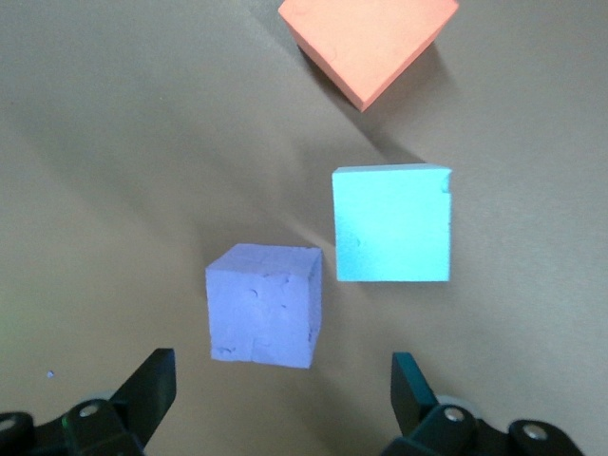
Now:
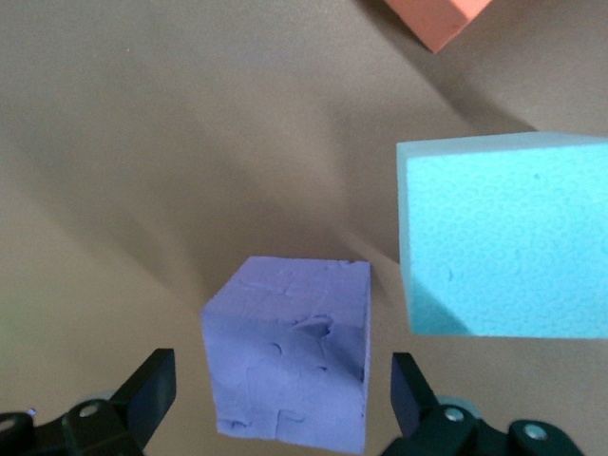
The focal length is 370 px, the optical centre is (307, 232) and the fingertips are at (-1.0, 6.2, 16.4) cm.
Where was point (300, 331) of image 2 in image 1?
[270, 281]
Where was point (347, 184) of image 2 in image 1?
[306, 194]
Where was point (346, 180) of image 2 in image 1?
[305, 191]
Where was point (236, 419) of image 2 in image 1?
[224, 347]
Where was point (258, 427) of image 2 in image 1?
[239, 352]
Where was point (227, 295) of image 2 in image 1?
[223, 261]
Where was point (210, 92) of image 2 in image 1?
[215, 128]
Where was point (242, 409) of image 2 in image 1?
[229, 339]
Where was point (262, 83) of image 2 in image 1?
[251, 124]
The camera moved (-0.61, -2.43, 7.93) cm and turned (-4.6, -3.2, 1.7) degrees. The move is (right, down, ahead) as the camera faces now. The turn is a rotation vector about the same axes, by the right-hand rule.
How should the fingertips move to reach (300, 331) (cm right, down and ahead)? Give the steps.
Match in image 1: (270, 281)
Lens distortion: small
Corrected for the turn = (270, 281) rotated by (4.6, 3.2, -1.7) degrees = (292, 252)
Disparity in y = 252 - 331 = -79 px
Pixels from centre = 252 - 232 = 20 px
Depth = (focal length · move down - pixels from centre · move ahead) / disparity = (370 · (-2.43) - 20 · 7.93) / (-79) = (-899.1 - 158.6) / (-79) = -1057.7 / (-79) = 13.4 cm
Right of the camera = (x - centre x) · depth / focal length = (300 - 307) · 13.4 / 370 = -0.3 cm
Down from the camera = (y - centre y) · depth / focal length = (331 - 232) · 13.4 / 370 = 3.6 cm
Offset = (right, down, depth) - fingertips = (-0.3, 3.6, 13.4) - (-1.0, 6.2, 16.4) = (0.7, -2.6, -3.0) cm
Between the fingers? no
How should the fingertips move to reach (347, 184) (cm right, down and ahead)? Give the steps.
Match in image 1: (306, 194)
Lens distortion: small
Corrected for the turn = (306, 194) rotated by (4.6, 3.2, -1.7) degrees = (325, 163)
Disparity in x = 325 - 347 = -22 px
Pixels from centre = 325 - 307 = 18 px
Depth = (focal length · move right - pixels from centre · move ahead) / disparity = (370 · (-0.61) - 18 · 7.93) / (-22) = (-225.7 - 142.74) / (-22) = -368.44 / (-22) = 16.7 cm
Right of the camera = (x - centre x) · depth / focal length = (347 - 307) · 16.7 / 370 = 1.8 cm
Down from the camera = (y - centre y) · depth / focal length = (184 - 232) · 16.7 / 370 = -2.2 cm
Offset = (right, down, depth) - fingertips = (1.8, -2.2, 16.7) - (-1.0, 6.2, 16.4) = (2.8, -8.4, 0.3) cm
Between the fingers? no
